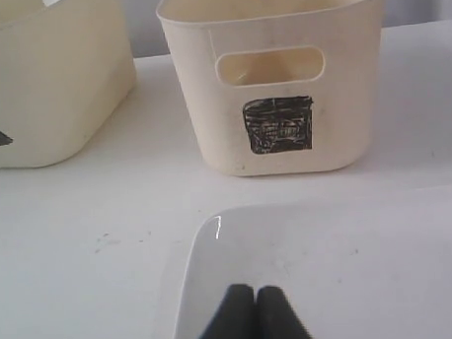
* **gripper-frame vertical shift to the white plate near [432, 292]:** 10.5 cm down
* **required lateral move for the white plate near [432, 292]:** right
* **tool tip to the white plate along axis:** 17.3 cm
